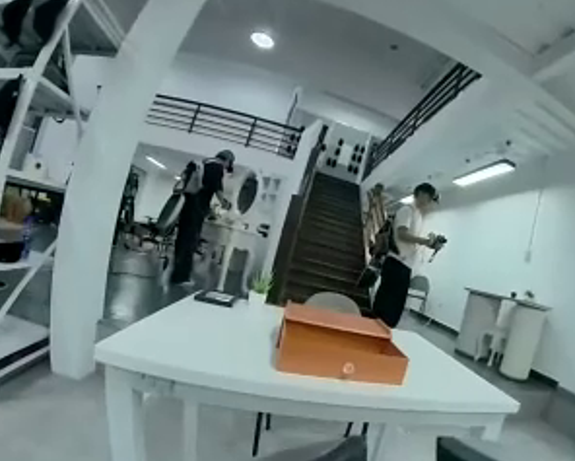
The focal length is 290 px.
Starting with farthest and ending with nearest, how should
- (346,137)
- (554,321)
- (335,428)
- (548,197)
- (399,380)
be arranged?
(346,137)
(548,197)
(554,321)
(335,428)
(399,380)

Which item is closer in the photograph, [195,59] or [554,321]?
[554,321]

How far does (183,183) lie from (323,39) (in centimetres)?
520.2

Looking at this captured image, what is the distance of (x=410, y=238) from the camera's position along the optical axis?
8.715ft

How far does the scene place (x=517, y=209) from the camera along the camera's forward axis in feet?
9.957

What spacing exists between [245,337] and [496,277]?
12.133ft

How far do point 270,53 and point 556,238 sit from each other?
25.784 ft

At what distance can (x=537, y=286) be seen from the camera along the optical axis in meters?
2.355

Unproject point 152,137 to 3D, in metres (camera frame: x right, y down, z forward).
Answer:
(-3.353, -2.286, 7.581)

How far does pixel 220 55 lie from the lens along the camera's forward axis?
7861 millimetres

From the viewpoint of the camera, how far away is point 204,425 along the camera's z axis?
1.444 metres

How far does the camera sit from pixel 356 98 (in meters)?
7.592

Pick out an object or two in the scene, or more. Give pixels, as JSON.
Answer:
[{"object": "box", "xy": [338, 349]}]

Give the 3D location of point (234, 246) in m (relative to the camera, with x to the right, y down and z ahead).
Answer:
(-0.645, 0.179, 3.757)

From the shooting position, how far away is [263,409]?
448 millimetres

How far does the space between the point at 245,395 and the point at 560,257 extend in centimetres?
330.0

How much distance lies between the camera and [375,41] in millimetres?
6184
